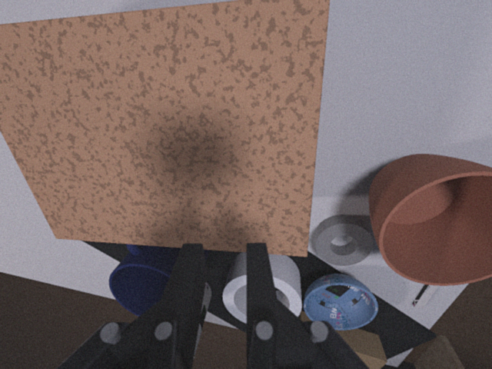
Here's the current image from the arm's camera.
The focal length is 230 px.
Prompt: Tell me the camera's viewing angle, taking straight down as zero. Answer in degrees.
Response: 28 degrees

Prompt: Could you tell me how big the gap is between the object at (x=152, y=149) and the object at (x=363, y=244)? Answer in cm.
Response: 4 cm

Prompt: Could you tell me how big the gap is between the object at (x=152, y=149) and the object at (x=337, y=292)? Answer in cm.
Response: 11 cm

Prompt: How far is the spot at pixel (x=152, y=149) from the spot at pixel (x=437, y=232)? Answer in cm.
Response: 30 cm

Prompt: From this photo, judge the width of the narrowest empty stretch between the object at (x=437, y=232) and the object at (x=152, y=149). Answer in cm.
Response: 6 cm

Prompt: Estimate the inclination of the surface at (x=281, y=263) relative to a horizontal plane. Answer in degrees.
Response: 90 degrees

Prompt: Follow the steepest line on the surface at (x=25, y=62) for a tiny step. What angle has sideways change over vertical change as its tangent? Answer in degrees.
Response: 90 degrees

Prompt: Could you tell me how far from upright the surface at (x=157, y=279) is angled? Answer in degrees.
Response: 2 degrees

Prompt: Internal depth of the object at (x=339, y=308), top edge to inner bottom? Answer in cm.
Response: 3 cm

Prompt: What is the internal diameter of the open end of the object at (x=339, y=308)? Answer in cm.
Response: 9 cm

